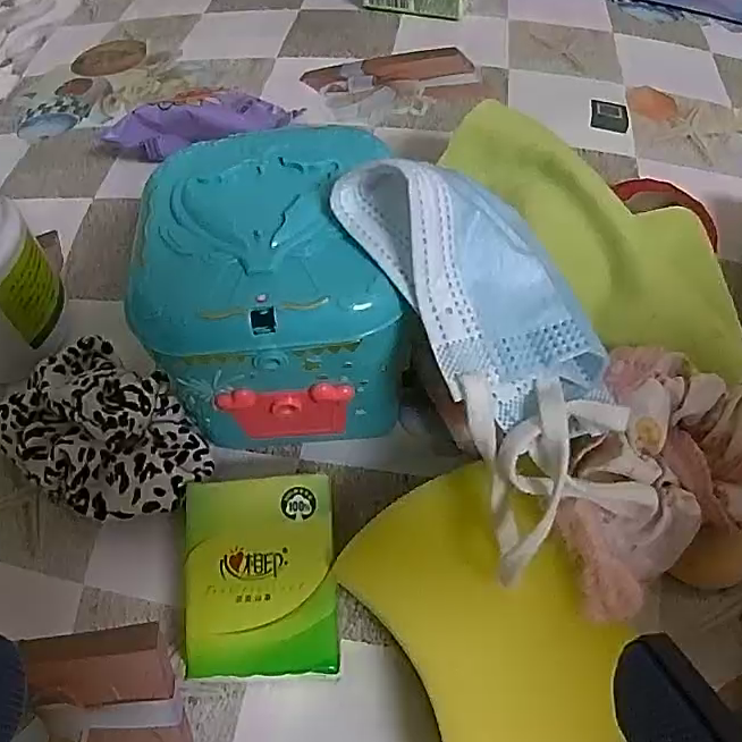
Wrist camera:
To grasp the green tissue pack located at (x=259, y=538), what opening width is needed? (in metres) 0.045
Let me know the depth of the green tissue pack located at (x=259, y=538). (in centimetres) 21.5
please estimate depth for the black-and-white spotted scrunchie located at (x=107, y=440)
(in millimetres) 230
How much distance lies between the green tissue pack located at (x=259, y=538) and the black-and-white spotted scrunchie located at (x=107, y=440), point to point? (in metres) 0.063
